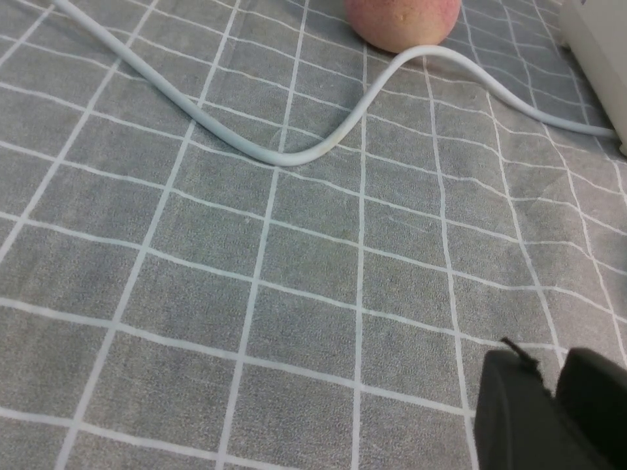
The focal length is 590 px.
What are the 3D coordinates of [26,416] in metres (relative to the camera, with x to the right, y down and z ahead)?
(-0.087, 0.055, 0.179)

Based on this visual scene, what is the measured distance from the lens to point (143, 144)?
0.279 m

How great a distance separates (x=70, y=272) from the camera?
21.8 centimetres

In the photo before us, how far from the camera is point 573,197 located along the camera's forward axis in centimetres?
37.2

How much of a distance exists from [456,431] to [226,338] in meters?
0.100

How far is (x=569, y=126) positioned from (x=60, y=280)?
36.8 cm

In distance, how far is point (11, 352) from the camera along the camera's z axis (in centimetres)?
19.0

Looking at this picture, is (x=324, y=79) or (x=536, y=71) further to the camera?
(x=536, y=71)

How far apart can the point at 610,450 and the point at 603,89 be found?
1.439 ft

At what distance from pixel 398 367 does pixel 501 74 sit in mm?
304

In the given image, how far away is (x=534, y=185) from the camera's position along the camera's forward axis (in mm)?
367

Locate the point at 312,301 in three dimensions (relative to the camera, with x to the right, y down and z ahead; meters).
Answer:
(0.000, 0.029, 0.258)

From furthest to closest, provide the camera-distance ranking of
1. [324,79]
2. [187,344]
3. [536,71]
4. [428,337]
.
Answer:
[536,71] → [324,79] → [428,337] → [187,344]

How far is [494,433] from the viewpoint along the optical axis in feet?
0.301

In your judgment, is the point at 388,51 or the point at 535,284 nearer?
the point at 535,284

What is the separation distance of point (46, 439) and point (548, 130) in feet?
1.238

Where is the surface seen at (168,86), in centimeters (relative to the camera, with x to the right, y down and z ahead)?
(-7.6, -7.8, 31.1)

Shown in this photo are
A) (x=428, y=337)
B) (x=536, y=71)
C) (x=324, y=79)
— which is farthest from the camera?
(x=536, y=71)

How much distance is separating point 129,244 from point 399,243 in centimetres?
13.8

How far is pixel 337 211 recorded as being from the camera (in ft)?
1.007

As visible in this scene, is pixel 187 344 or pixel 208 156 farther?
pixel 208 156

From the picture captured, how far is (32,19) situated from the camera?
12.14 inches

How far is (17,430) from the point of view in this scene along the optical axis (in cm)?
17.5
